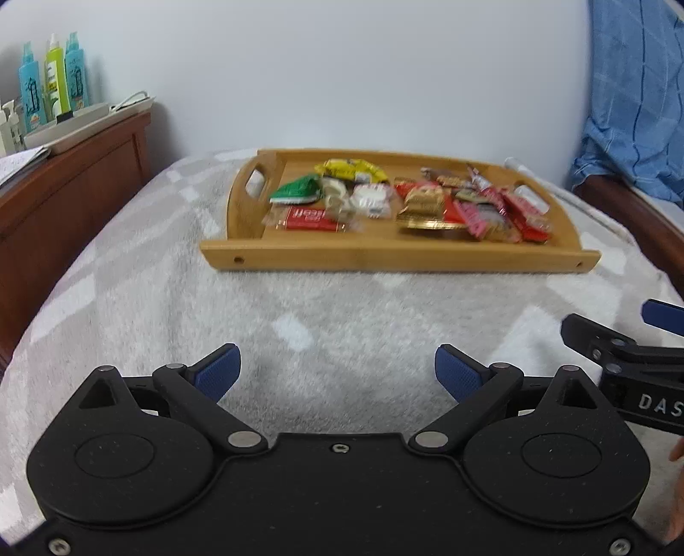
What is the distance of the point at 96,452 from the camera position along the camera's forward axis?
0.043 metres

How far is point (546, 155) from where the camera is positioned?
2.032 feet

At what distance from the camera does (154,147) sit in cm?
58.5

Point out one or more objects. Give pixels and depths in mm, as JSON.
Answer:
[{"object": "red bar", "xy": [309, 218], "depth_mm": 290}, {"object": "wooden tray", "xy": [398, 256], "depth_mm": 246}, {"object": "green pack", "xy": [299, 190], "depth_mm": 311}, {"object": "gold pack", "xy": [423, 202], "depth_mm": 275}, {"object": "wooden cabinet", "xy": [72, 187], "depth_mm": 311}, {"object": "yellow pack", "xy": [352, 168], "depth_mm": 339}]

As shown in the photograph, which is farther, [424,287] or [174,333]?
[424,287]

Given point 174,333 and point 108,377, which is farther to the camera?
point 174,333

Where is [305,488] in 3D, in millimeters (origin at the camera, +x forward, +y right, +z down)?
(47, -6, 39)

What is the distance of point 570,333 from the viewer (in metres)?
0.148

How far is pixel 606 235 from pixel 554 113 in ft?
1.223

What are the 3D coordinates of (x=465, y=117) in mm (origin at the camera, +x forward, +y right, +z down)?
(578, 262, -319)

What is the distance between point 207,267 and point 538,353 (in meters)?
0.274

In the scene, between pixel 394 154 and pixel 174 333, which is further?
pixel 394 154

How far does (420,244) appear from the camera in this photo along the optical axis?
0.801ft

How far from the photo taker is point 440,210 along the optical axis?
27.0 cm

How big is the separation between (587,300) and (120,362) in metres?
0.401

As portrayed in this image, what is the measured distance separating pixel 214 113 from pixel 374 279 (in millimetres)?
528

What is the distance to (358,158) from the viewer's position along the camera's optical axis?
0.441 m

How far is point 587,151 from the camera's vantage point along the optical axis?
0.541m
